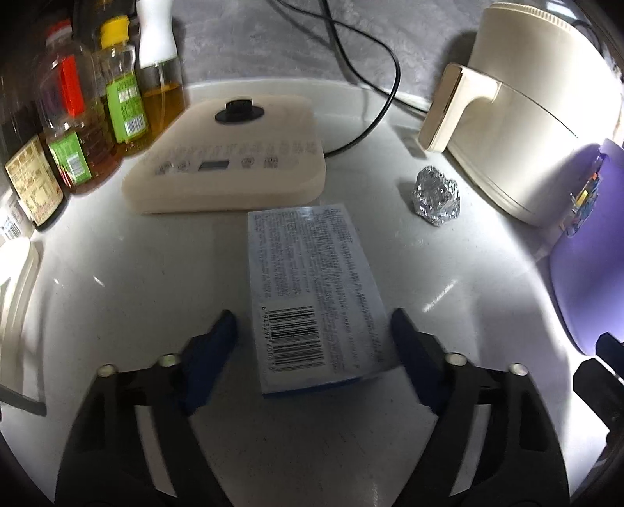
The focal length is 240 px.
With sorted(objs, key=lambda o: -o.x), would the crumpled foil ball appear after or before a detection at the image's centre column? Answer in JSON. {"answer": "before"}
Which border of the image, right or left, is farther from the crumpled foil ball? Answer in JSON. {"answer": "left"}
